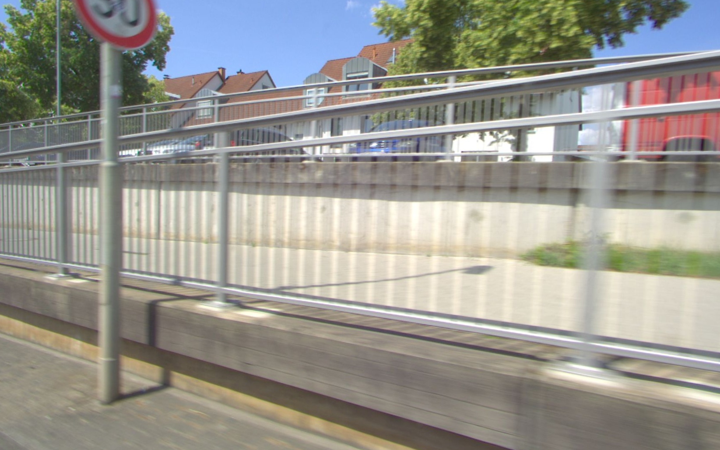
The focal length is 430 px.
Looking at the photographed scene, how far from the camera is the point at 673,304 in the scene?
11.7 feet

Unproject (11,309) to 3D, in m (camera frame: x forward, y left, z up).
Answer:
(5.03, 4.03, -0.94)

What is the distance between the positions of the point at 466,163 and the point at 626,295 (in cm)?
2468

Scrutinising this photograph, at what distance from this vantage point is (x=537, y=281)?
14.8 feet

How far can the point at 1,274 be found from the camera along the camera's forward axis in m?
4.87

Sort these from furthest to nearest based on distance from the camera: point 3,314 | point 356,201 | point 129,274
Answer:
point 356,201 > point 3,314 > point 129,274

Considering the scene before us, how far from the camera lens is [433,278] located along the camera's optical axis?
4732 millimetres

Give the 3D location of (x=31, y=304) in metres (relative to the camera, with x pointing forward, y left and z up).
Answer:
(4.50, 3.40, -0.79)

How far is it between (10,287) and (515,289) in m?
5.37

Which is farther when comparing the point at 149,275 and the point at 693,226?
the point at 693,226

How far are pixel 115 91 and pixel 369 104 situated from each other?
1.96 meters

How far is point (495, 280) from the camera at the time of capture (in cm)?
456

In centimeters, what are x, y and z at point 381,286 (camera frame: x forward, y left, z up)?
(426, -22, -58)

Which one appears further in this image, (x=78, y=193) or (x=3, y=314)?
(x=3, y=314)

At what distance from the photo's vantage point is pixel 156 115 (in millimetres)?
9498

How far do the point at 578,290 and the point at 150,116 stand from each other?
9185 mm

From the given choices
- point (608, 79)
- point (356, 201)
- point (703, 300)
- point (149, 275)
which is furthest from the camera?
point (356, 201)

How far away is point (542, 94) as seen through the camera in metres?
2.01

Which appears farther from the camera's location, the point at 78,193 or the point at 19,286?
the point at 19,286

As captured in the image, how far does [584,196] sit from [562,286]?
6.15 feet

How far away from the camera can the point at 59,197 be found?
4465mm

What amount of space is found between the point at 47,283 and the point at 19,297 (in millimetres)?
664

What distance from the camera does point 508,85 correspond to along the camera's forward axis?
202cm
